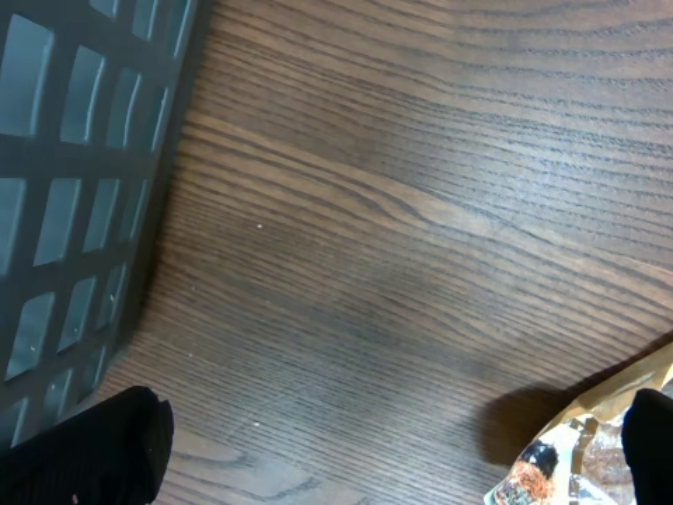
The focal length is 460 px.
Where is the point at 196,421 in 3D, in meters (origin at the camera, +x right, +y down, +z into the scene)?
(-0.074, 0.091, 0.252)

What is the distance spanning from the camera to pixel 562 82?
0.664 ft

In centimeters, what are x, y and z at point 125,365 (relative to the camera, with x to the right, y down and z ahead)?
(-11.2, 6.1, 25.5)

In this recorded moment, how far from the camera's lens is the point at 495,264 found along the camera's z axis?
21.7cm

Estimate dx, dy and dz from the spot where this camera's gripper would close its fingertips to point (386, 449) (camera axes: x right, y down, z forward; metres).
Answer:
(0.018, 0.070, 0.142)

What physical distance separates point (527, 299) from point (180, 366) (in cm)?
18.4

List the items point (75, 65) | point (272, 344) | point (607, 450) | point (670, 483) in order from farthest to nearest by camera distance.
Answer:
point (272, 344) > point (607, 450) > point (75, 65) > point (670, 483)

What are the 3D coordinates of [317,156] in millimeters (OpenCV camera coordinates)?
(-9, -47, 225)

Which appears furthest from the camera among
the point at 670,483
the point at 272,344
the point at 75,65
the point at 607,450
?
the point at 272,344

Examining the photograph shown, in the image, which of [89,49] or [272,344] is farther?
[272,344]

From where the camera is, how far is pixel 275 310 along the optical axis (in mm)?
237

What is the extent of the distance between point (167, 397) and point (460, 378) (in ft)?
0.512

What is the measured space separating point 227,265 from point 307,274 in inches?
1.63

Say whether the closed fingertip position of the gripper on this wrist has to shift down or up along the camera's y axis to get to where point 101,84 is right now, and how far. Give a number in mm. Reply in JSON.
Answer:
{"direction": "up", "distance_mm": 83}

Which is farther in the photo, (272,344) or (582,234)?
(272,344)

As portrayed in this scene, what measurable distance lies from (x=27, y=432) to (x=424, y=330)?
16.2 centimetres

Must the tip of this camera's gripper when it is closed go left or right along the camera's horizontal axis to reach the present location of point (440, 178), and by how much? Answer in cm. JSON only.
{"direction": "right", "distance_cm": 4.2}

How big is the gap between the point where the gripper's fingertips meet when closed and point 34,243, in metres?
0.105

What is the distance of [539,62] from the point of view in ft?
0.667

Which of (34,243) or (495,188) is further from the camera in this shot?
(495,188)

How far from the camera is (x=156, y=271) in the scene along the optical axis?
0.802 ft

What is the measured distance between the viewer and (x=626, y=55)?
0.197 meters

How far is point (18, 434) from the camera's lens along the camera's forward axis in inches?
6.15

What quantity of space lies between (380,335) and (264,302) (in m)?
0.062

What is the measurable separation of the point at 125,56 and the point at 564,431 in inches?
8.80

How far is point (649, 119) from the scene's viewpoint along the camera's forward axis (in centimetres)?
19.8

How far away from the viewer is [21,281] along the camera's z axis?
0.132 m
